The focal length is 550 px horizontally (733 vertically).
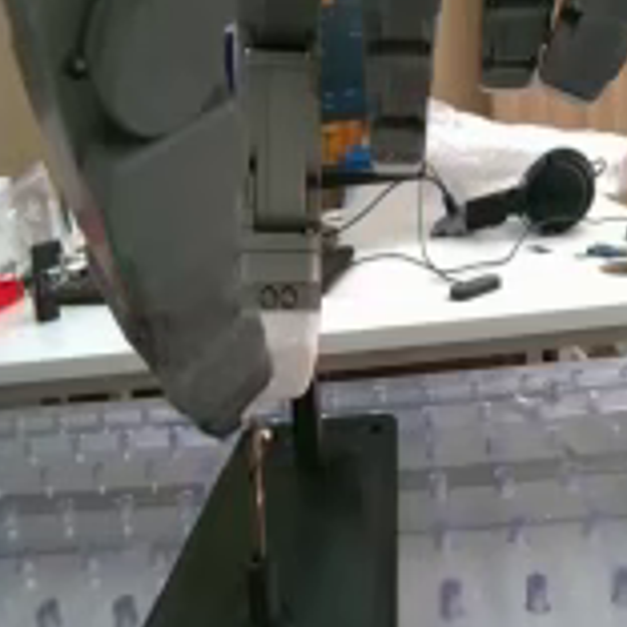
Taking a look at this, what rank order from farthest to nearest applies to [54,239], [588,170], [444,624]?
[54,239] → [588,170] → [444,624]

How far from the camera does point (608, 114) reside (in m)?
2.191

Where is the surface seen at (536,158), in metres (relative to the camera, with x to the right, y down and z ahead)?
(0.349, -0.182, 0.822)

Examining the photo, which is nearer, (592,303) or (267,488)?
(267,488)

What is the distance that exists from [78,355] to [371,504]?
1.684 feet

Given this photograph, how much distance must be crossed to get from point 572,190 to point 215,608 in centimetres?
76.5

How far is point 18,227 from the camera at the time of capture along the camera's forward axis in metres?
1.050

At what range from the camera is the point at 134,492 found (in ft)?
0.775

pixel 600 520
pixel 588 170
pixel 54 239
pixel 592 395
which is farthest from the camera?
pixel 54 239

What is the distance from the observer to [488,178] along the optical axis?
3.002 feet

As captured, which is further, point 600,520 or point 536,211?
point 536,211

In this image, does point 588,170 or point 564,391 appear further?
point 588,170

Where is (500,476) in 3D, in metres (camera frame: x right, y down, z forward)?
(0.071, 0.046, 0.205)

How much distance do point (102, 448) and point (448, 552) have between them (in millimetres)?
173

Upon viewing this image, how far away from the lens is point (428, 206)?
3.354 feet

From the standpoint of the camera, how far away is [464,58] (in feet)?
7.773

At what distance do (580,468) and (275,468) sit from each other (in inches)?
4.55

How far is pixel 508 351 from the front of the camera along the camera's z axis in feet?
1.876

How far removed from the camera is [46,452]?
0.913ft

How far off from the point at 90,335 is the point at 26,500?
463 millimetres

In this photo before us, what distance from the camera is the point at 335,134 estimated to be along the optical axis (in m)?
0.884

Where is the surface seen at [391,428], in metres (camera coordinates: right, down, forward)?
(0.033, 0.035, 0.227)

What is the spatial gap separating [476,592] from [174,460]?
0.476 feet
